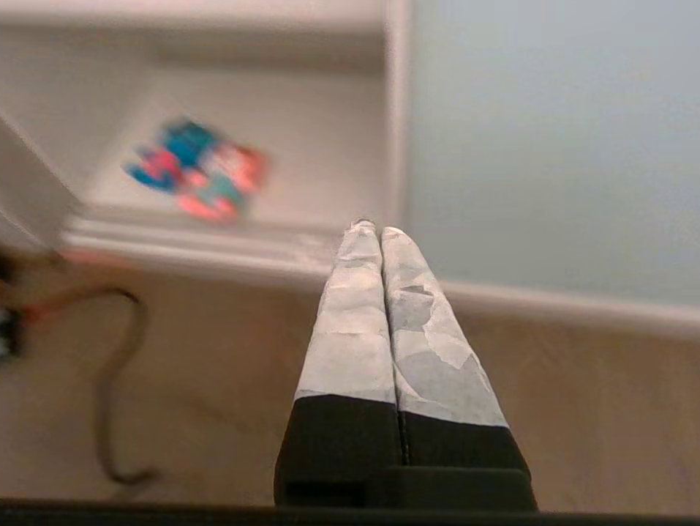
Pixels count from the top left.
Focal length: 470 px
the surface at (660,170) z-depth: 0.55 meters
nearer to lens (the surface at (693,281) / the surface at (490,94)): The surface at (490,94)
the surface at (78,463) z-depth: 0.82 meters
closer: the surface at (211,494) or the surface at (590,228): The surface at (590,228)
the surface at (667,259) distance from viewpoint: 0.70 meters
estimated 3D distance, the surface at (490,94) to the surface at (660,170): 0.23 meters
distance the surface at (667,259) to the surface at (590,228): 0.15 meters
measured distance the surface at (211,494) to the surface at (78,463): 0.26 meters
